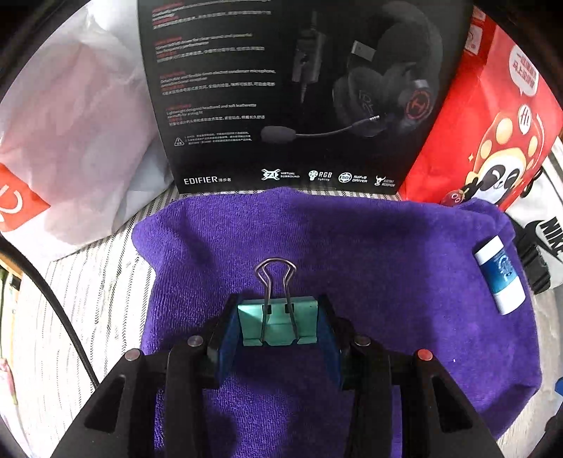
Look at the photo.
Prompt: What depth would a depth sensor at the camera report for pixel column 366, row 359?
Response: approximately 2.5 inches

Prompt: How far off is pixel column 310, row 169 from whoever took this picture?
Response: approximately 6.4 inches

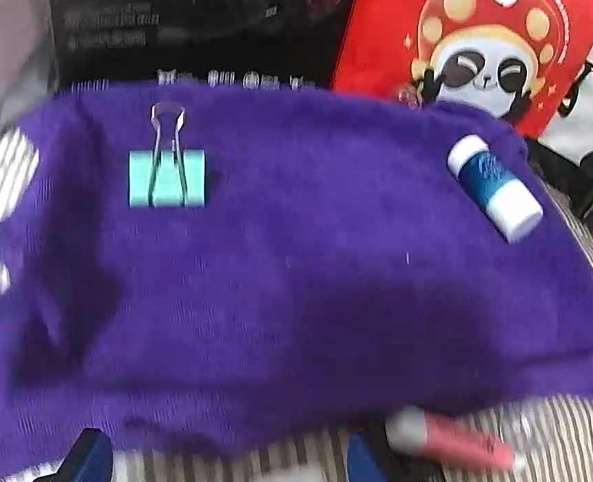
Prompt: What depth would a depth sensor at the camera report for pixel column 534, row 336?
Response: approximately 9.0 inches

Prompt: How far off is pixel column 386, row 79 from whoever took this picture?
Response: approximately 12.2 inches

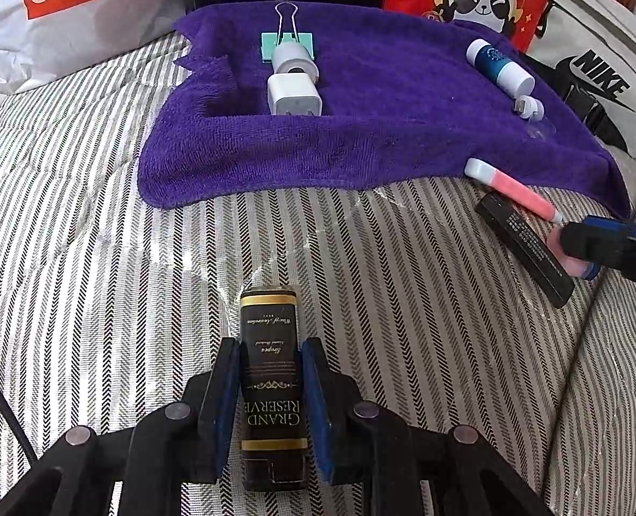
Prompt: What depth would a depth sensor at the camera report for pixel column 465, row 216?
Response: approximately 6.9 inches

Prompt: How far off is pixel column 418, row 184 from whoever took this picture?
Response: approximately 7.2 inches

